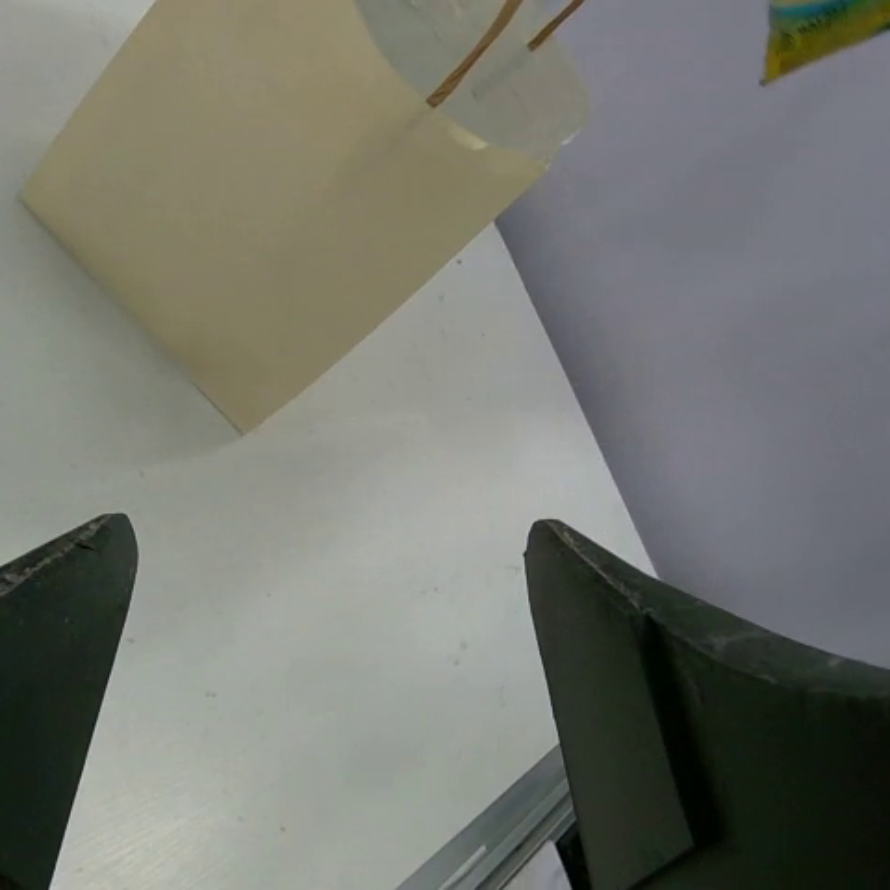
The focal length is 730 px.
Query: how far is the green-yellow packet in front of gripper along the direction its pointing
A rough figure will do.
Result: 0.18m
Query: Relative to my gripper, is the green-yellow packet on the left or the right?
Result: Right
Query: Which way should I jog the tool to line it up with the paper bag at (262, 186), left or right?
Result: Left
